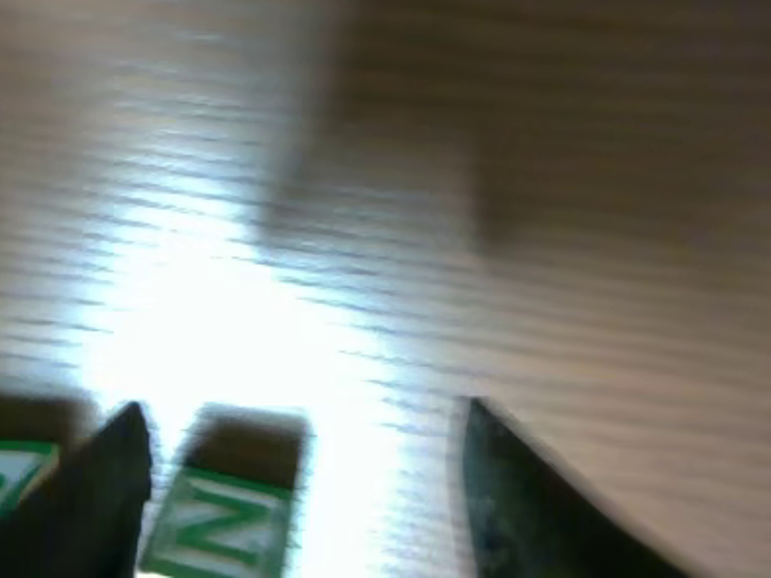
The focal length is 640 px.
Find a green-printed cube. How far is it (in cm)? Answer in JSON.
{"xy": [220, 528], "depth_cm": 13.0}
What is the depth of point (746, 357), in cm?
12.1
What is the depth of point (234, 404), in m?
0.14
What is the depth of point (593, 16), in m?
0.11
